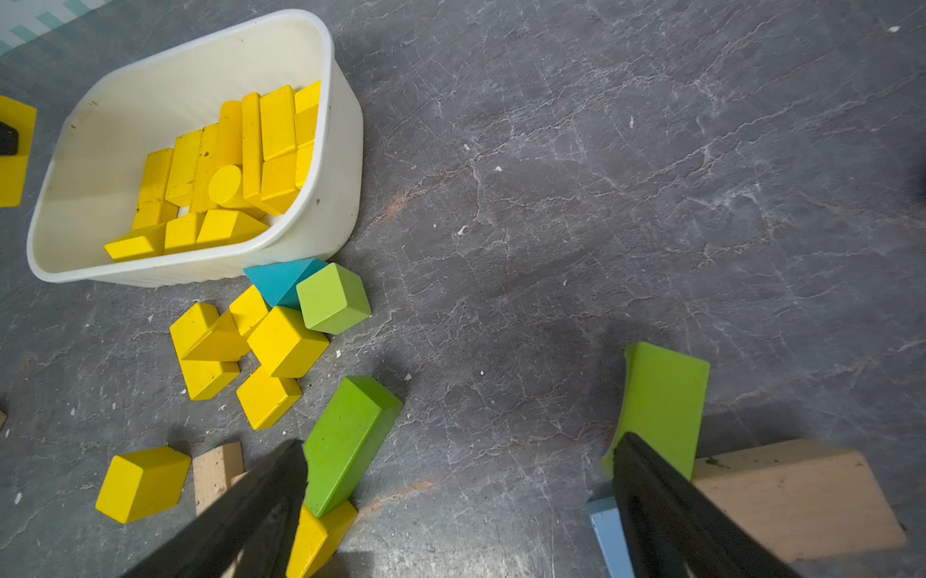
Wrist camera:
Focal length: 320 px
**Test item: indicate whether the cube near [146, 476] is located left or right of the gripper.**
I'm going with left.

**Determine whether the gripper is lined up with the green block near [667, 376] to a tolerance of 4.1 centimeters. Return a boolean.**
False

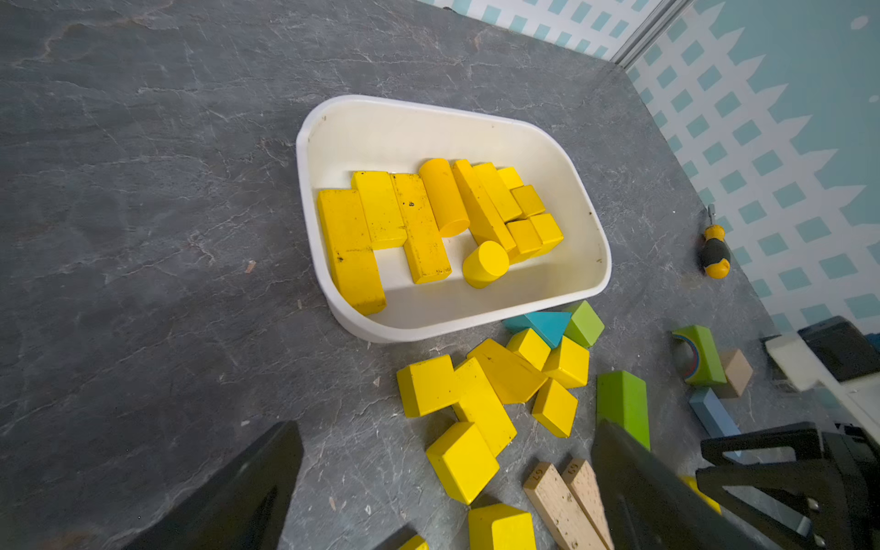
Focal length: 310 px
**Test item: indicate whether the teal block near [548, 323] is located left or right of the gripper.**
I'm going with right.

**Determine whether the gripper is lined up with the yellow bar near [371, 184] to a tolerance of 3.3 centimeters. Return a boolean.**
False

